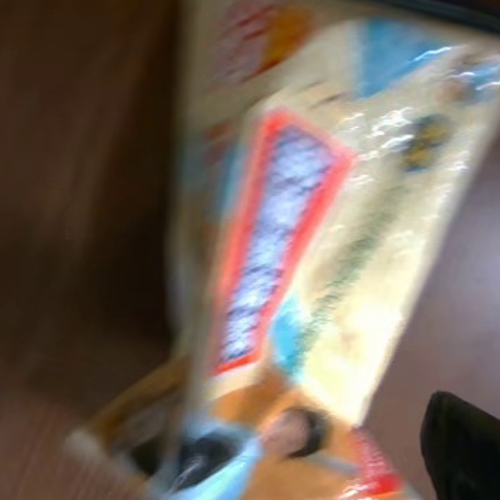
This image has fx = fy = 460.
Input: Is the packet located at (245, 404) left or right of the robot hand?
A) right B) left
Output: A) right
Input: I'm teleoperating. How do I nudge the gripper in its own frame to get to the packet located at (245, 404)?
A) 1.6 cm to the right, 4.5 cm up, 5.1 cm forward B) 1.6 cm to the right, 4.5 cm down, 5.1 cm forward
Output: B) 1.6 cm to the right, 4.5 cm down, 5.1 cm forward
